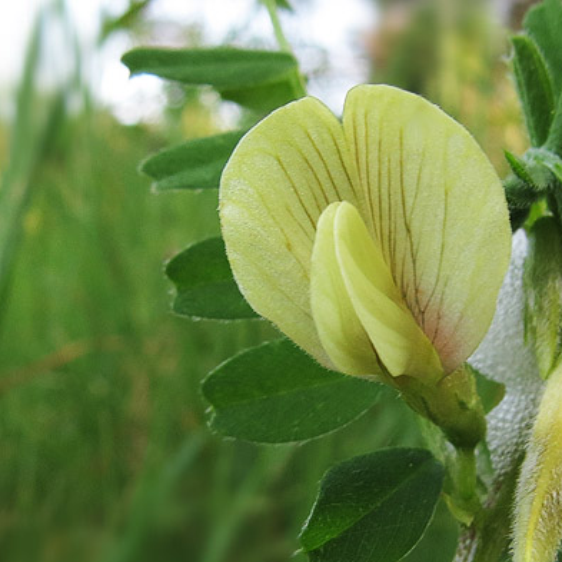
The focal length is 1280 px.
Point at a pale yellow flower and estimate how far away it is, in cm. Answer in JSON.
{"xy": [369, 235], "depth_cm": 10.5}
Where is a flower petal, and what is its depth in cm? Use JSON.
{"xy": [431, 212], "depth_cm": 10.2}
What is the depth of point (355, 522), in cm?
11.3
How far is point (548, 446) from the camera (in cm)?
10.1
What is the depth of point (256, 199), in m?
0.100
